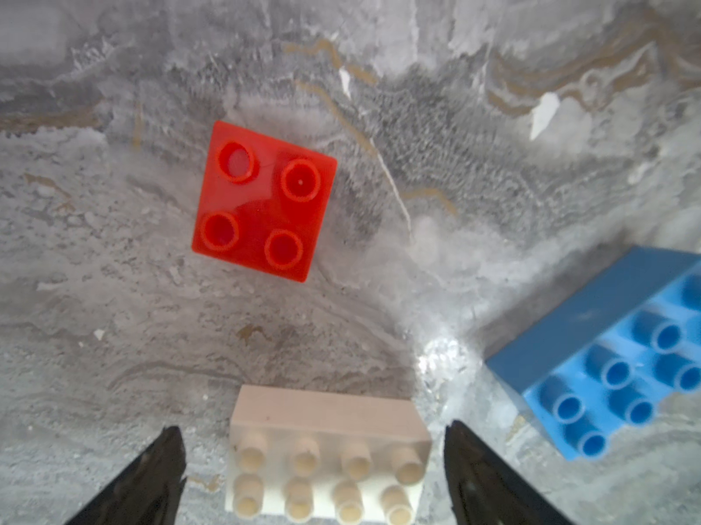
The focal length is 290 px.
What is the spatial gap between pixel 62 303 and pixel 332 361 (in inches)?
3.71

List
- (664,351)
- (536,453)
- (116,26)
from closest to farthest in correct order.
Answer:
(116,26) → (664,351) → (536,453)

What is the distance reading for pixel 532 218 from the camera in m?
0.109

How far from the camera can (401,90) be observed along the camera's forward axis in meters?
0.094

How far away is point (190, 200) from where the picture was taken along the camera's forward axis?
3.51 inches

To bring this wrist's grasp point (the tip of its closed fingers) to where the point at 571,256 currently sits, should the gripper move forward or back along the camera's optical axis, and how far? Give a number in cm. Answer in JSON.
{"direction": "forward", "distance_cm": 2.1}

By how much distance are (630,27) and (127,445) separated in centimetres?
21.3

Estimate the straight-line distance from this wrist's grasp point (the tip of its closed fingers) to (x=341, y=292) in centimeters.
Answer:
4.4

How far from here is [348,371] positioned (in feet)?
0.358

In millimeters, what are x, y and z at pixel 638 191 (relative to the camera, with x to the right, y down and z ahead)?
(96, -22, 113)

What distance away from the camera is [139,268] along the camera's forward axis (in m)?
0.090

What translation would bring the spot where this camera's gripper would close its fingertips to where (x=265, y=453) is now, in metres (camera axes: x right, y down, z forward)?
(-0.015, 0.004, -0.005)

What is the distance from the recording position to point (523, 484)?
7.2 centimetres

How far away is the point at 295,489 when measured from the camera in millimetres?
93

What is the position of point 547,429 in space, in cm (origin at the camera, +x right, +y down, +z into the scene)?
(6.4, 5.1, 10.4)

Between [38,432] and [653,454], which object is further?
[653,454]

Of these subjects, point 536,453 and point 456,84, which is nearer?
point 456,84

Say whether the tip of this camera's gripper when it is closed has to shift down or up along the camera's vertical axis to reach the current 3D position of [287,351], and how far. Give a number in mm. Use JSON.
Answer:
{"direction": "up", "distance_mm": 22}

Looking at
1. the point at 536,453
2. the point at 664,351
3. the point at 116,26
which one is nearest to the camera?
the point at 116,26

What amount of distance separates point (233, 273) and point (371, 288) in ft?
0.157

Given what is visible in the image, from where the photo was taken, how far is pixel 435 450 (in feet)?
0.399

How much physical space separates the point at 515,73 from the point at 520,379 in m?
0.091

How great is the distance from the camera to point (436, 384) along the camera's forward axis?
11.6 centimetres

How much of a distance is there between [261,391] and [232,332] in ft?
0.074

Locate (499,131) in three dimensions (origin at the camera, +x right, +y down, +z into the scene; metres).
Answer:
(0.047, -0.039, 0.102)

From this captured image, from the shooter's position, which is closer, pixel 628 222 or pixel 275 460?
pixel 275 460

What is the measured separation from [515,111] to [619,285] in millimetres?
64
